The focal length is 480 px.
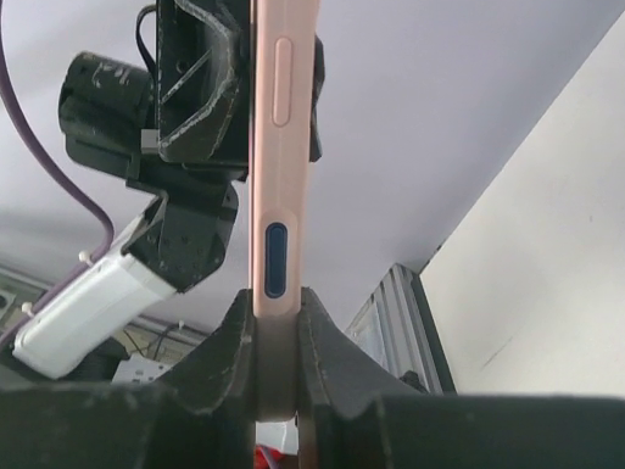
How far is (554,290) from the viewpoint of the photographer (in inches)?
17.58

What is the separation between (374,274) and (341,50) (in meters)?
0.359

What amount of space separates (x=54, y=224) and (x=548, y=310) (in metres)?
0.698

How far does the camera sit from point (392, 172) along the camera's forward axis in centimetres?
68.9

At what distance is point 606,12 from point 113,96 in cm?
57.3

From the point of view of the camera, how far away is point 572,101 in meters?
0.529

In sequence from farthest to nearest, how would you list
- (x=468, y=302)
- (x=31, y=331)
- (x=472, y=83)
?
1. (x=472, y=83)
2. (x=468, y=302)
3. (x=31, y=331)

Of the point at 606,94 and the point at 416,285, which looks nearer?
the point at 606,94

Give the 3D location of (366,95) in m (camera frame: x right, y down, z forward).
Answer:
(0.069, -0.181, 0.628)

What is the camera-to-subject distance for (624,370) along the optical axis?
0.354m

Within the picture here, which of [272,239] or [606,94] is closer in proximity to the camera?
[272,239]

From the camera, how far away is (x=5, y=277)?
762mm

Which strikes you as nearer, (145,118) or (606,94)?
(145,118)

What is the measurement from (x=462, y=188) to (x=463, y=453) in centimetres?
70.6

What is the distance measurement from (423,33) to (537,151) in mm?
196

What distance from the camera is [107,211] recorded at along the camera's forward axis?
0.718 metres

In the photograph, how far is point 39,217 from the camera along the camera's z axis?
0.727 meters

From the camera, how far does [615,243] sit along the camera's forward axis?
1.331 ft

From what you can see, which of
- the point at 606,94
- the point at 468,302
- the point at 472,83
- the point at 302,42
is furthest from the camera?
the point at 472,83

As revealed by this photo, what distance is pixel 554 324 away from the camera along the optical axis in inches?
16.97

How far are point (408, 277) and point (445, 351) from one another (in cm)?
20.0

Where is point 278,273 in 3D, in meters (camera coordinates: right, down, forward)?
(-0.008, 0.009, 0.113)

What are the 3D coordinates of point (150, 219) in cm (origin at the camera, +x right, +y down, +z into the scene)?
(-11.7, -1.1, 33.6)
